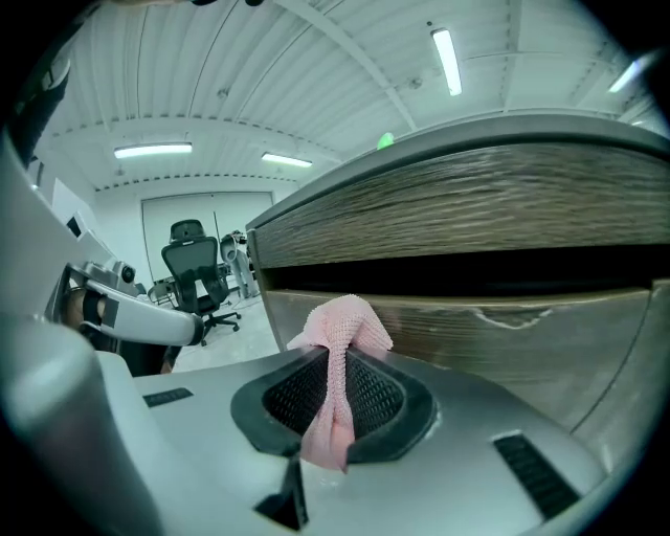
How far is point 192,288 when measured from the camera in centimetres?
112.7

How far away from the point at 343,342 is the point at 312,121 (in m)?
3.351

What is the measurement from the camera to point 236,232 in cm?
231.7

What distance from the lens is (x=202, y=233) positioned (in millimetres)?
1172

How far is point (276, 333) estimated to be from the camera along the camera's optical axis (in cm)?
21.6

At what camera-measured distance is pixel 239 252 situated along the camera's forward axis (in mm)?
2299

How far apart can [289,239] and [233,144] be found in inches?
140.84

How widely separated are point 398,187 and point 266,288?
0.191 m

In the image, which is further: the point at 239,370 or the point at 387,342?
the point at 387,342

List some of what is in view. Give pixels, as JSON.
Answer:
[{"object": "wood-grain cabinet door", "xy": [503, 315]}]

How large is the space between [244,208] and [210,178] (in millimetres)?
1156

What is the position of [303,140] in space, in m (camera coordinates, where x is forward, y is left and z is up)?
(2.676, 0.678, 2.576)

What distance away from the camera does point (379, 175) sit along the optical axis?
85 millimetres

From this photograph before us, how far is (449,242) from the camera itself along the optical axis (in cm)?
7.1

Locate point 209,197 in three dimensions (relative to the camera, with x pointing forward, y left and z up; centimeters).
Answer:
(308.3, 309.8, 172.5)

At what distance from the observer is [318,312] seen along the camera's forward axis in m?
0.112

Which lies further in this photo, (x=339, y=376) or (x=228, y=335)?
(x=228, y=335)

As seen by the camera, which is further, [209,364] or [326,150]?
[326,150]
